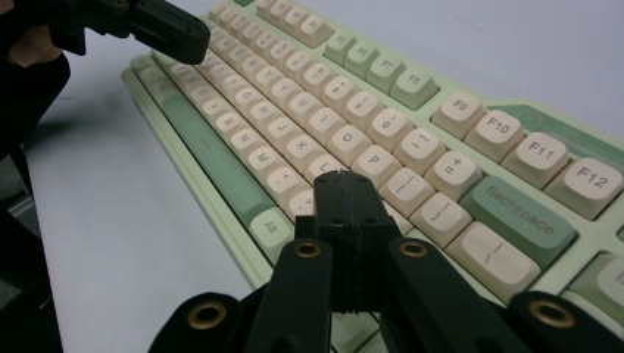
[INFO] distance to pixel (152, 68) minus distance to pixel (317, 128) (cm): 7
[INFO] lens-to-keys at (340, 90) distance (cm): 17
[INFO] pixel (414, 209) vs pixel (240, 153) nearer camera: pixel (414, 209)
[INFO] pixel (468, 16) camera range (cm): 24
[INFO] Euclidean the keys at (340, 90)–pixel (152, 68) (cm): 15
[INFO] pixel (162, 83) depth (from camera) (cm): 22
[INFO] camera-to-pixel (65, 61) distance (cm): 23
